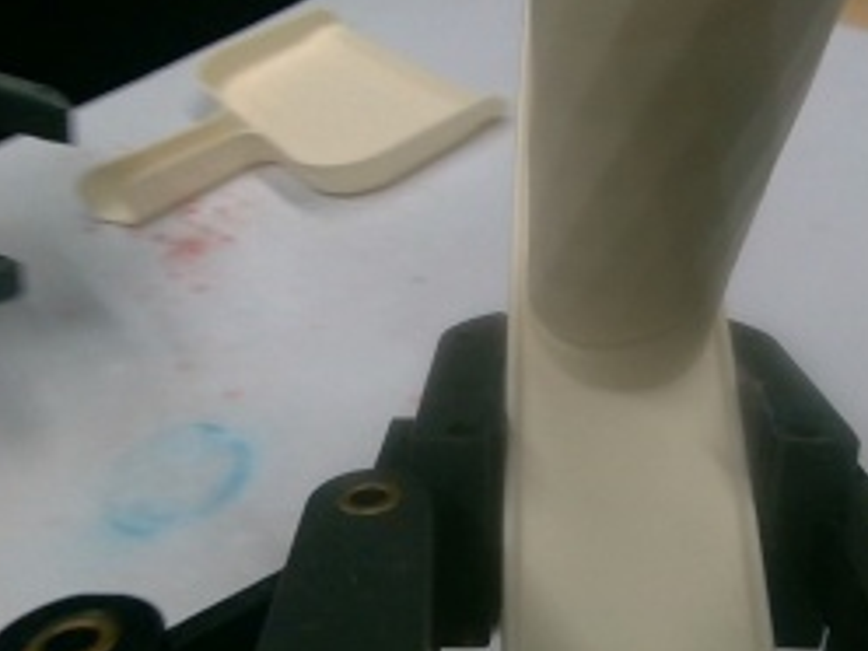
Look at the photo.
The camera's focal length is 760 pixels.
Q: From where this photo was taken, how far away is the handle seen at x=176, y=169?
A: approximately 360 millimeters
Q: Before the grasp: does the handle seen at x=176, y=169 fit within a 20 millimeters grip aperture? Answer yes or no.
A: no
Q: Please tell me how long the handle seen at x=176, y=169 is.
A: approximately 86 millimeters
